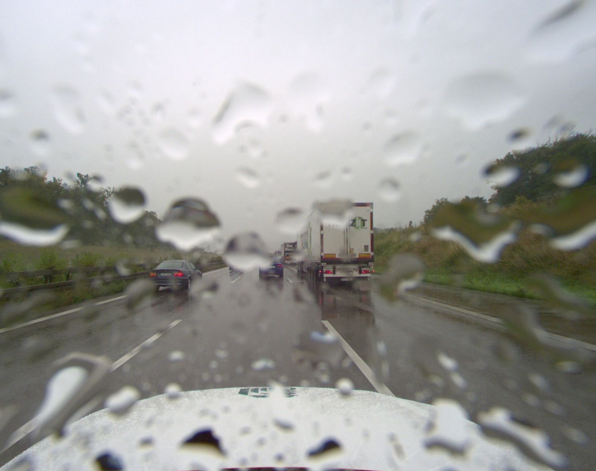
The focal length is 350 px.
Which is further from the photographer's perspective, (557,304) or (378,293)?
(378,293)

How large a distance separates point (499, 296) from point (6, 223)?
93.4 meters

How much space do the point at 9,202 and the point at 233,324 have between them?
293 feet

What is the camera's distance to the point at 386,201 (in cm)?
1728

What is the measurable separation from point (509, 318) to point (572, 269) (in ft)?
31.9

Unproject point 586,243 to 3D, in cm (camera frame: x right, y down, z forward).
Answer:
(1198, 39, 1610)

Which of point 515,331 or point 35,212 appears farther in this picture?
point 35,212

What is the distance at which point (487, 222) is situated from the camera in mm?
27336

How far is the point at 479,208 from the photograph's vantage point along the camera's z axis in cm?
2897

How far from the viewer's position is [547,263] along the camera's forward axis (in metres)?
17.2

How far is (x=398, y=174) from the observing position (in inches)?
675

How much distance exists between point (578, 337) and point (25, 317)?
12489mm

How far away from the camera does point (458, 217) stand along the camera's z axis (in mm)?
32934

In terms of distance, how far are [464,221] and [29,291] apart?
3101 centimetres

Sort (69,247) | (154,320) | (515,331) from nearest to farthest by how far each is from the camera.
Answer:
(515,331) → (154,320) → (69,247)

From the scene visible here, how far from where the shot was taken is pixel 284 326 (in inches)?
299

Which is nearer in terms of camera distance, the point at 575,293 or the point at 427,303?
the point at 427,303

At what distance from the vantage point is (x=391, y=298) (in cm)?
1697

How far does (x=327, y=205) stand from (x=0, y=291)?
13.2 meters

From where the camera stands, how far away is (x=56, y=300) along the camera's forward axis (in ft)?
34.3

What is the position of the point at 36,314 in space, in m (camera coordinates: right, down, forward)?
(-7.42, 2.19, 9.10)

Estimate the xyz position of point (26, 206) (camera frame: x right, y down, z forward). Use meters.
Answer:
(-60.77, -6.43, 72.65)

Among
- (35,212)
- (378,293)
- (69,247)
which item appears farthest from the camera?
(35,212)
